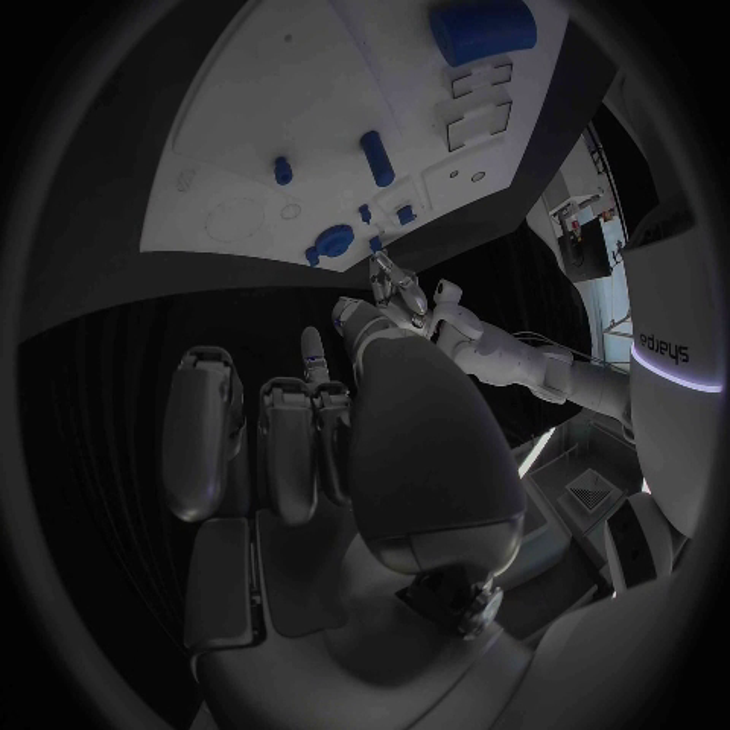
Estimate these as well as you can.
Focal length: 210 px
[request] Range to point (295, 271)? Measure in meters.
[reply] That's 0.379m.
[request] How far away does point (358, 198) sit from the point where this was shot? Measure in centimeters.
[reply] 22.9cm or so.
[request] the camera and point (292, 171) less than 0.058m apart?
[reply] No
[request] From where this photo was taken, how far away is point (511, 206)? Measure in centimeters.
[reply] Estimated at 35.5cm.
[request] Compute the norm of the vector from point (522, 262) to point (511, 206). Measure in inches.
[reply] That's roughly 40.7in.
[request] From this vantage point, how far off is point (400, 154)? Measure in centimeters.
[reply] It's 17.2cm away.
